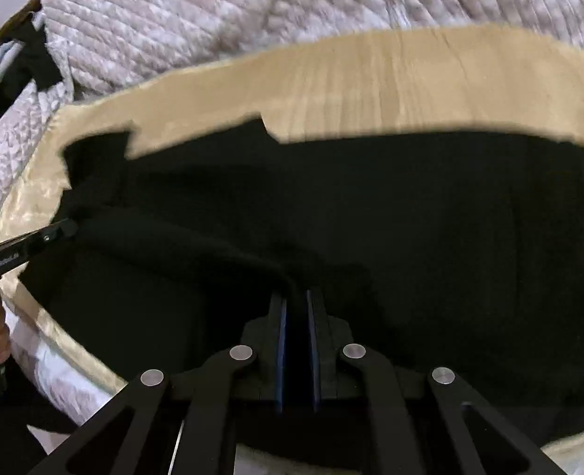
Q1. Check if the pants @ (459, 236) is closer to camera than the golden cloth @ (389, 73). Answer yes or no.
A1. Yes

